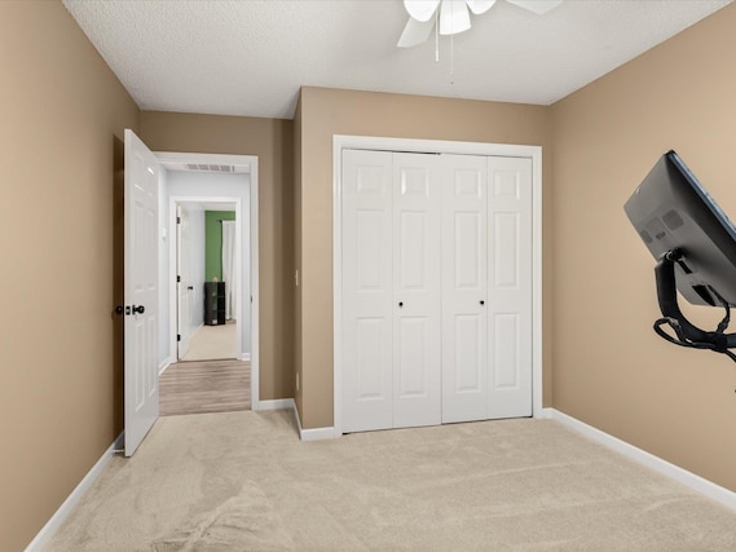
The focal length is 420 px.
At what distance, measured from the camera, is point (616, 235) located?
9.52 ft

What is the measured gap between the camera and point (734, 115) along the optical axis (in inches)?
87.3

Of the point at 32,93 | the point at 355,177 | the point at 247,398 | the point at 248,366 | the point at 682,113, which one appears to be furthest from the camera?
the point at 248,366

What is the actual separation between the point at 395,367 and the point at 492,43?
225 centimetres

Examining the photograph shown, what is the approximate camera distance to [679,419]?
2.51 meters

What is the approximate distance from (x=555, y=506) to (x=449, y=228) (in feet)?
6.37

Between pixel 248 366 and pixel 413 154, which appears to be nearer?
pixel 413 154

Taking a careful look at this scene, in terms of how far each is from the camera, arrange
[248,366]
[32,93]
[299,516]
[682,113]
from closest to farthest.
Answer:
[32,93] → [299,516] → [682,113] → [248,366]

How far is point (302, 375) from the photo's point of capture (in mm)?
3072

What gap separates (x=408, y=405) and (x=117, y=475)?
77.7 inches

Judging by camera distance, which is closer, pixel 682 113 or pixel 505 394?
pixel 682 113

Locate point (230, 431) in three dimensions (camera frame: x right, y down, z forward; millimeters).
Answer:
(-1037, 1171, 3160)

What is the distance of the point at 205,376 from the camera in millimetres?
4719

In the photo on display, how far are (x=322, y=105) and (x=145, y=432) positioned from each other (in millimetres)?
2685

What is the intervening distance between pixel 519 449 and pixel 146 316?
2.76 m

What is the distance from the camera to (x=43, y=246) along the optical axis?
182 cm

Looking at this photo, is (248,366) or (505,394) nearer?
(505,394)

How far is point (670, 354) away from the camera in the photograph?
8.39ft

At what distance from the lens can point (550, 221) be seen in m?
3.54

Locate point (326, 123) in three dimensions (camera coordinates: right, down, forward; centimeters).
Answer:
(-30, -110, 306)

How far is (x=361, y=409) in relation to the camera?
3.18 m

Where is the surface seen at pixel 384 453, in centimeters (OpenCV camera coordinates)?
(11, 117, 281)

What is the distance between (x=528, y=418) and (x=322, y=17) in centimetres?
322
